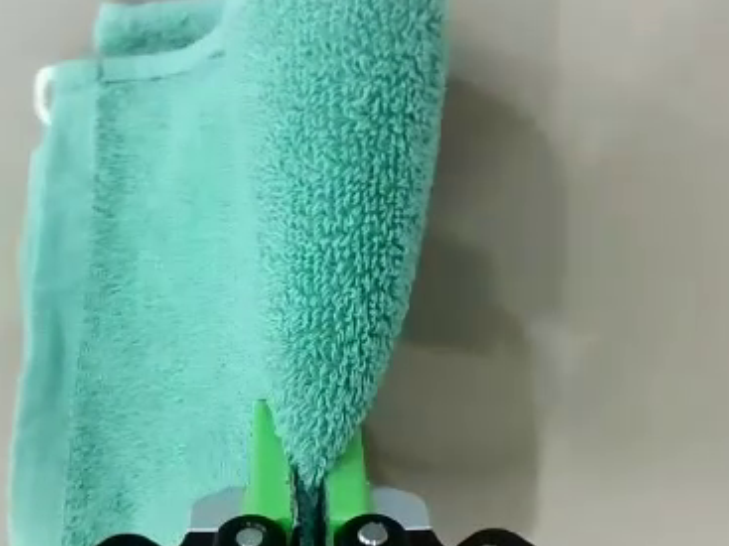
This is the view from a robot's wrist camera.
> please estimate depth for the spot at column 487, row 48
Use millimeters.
193 millimeters
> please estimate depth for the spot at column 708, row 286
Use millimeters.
179 millimeters
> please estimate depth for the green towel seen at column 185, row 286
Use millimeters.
207 millimeters
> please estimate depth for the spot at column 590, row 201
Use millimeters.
189 millimeters
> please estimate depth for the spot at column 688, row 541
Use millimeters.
187 millimeters
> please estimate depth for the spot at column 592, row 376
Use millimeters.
194 millimeters
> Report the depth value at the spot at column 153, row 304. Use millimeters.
210 millimeters
